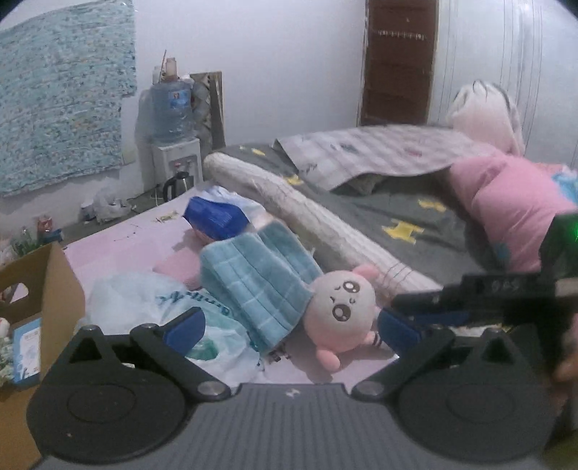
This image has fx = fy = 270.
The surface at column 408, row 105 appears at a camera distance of 2060 mm.
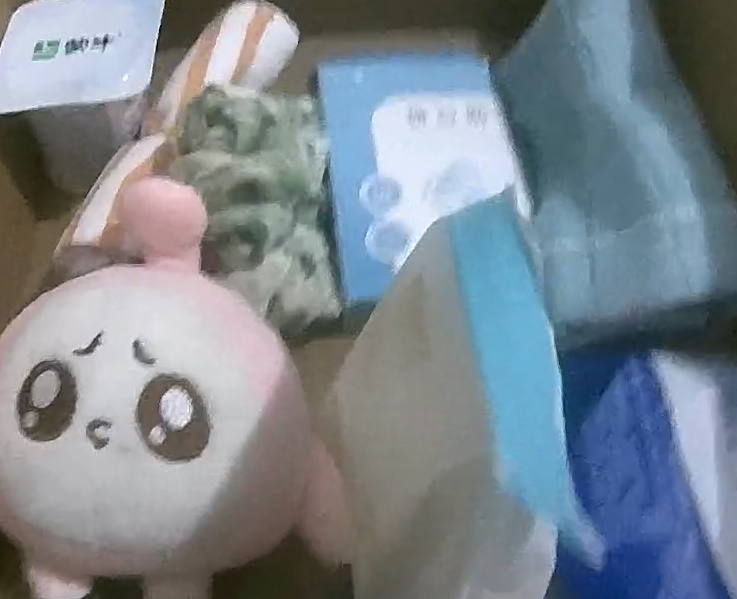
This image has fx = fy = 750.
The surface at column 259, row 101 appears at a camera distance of 227 mm.
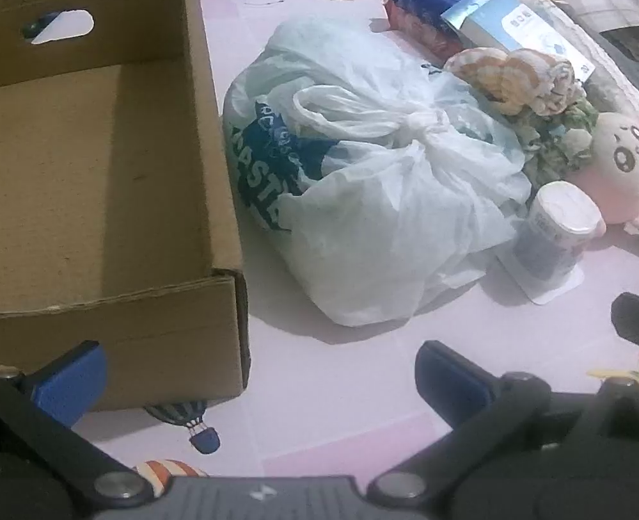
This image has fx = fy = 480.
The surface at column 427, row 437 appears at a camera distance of 260 mm.
